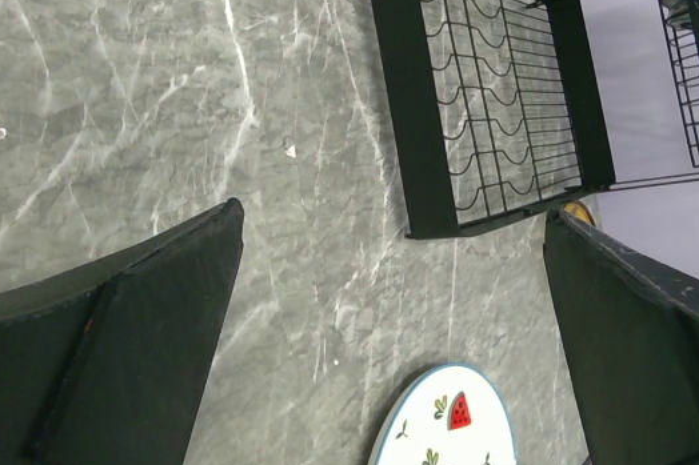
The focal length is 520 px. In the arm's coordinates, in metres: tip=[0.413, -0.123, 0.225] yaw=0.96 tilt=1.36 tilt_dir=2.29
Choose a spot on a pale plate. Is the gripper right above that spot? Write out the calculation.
Pale plate: at (416, 441)
Where the gripper would land: (104, 276)
Error right in the image ≈ 0.261 m
Error up in the image ≈ -0.102 m
Image right, in the arm's axes = (cos(yaw), sin(yaw)) = (cos(0.96), sin(0.96)) = (0.574, 0.819)
Image up, in the arm's axes = (-sin(yaw), cos(yaw)) = (-0.819, 0.574)
Move = error right * image right + error up * image up = 0.261 * (0.574, 0.819) + (-0.102) * (-0.819, 0.574) = (0.233, 0.155) m
Target = tip + move = (0.413, -0.123) + (0.233, 0.155) = (0.646, 0.032) m
Length of the move = sqrt(0.233^2 + 0.155^2) = 0.280 m
Lined up (within 0.02 m)? 0.280 >= 0.02, so no
